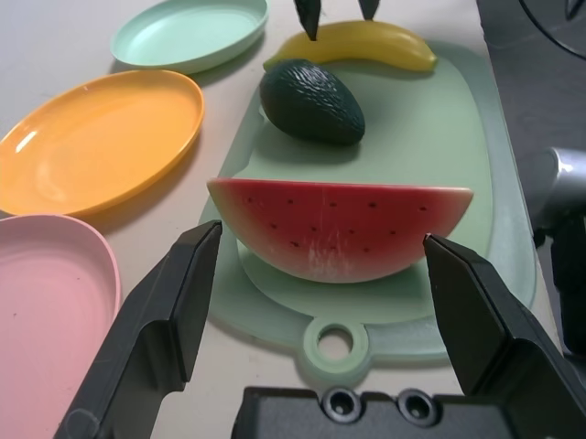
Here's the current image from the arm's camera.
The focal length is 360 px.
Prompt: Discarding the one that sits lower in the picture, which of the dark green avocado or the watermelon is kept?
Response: The dark green avocado.

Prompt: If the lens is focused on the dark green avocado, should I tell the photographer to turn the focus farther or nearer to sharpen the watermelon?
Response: Nearer.

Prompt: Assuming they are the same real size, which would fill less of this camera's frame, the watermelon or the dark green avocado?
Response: The dark green avocado.

